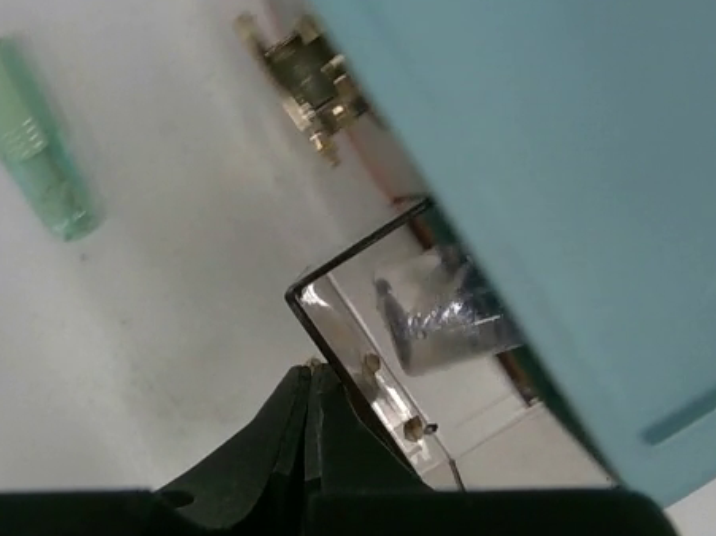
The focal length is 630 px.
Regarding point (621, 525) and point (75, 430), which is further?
point (75, 430)

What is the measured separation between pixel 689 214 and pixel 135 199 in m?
0.214

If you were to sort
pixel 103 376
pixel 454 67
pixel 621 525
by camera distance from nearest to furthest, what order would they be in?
1. pixel 621 525
2. pixel 454 67
3. pixel 103 376

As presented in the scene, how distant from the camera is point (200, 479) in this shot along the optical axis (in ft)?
0.266

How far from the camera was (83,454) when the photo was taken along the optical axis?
0.910 feet

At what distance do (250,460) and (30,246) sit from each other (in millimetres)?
223

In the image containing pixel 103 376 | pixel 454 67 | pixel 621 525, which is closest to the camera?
pixel 621 525

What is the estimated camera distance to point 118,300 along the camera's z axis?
10.66 inches

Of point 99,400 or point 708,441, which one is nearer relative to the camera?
point 708,441

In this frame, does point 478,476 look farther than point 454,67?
Yes

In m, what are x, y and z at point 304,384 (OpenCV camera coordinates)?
(-0.011, 0.024, 0.130)

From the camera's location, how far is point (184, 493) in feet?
0.246

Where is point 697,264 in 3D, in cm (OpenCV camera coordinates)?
(6.8, -0.1, 12.7)

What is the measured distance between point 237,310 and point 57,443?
104 mm

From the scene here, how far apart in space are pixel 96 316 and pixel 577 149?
0.220 m

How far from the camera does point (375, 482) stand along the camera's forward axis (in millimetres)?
79

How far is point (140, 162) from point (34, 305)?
3.12 inches

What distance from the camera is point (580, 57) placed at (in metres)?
0.123

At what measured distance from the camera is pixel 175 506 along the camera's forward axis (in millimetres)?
69

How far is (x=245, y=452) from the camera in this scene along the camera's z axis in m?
0.092

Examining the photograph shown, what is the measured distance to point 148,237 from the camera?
0.268 meters

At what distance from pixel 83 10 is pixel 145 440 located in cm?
18.6

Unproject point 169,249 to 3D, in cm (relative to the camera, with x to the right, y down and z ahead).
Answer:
(-8.2, -0.8, 26.9)
